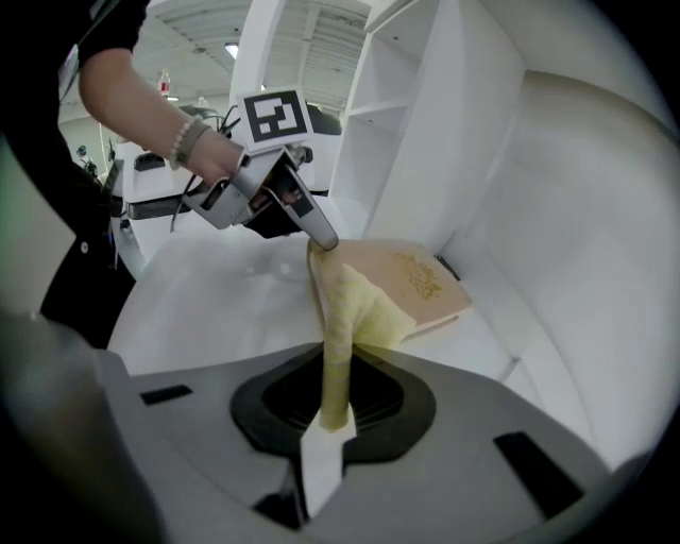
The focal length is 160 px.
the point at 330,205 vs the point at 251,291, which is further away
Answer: point at 330,205
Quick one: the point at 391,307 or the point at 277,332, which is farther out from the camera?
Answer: point at 277,332
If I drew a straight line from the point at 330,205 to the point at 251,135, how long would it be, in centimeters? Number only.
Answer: 33.9
